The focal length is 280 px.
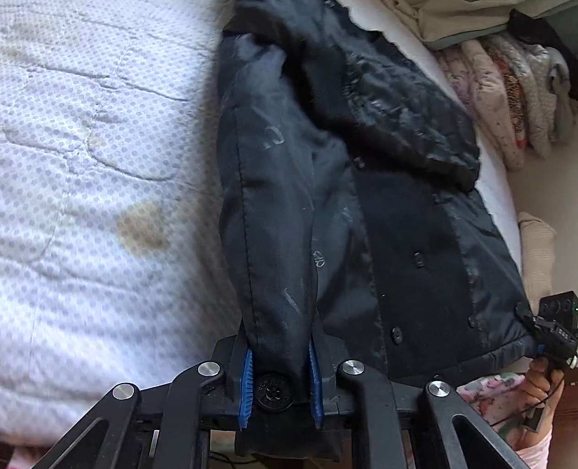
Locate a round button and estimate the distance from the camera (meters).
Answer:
(271, 388), 0.086 meters

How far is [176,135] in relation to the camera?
18.9 cm

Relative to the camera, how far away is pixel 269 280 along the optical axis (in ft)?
0.333

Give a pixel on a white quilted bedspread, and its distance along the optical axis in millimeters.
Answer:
(55, 154), 131 millimeters

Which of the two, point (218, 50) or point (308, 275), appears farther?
point (218, 50)

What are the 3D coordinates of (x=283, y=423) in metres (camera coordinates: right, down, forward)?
(-0.001, 0.068, 0.085)

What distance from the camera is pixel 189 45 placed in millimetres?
216

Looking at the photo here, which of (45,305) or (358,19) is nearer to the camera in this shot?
(45,305)

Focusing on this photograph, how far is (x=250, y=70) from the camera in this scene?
0.155 m

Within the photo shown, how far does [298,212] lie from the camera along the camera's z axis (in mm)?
122

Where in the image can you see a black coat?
(331, 190)

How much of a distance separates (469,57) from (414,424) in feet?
3.466

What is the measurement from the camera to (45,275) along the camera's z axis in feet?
0.374

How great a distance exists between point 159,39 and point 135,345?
0.852 ft

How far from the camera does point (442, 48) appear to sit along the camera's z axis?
2.466ft

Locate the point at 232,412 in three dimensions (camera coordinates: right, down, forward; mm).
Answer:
(-14, 46, 62)

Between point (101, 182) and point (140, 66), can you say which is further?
point (140, 66)

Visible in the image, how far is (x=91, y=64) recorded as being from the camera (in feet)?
0.509

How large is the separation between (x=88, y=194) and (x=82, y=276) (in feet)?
0.167

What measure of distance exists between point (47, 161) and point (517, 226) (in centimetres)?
119.7
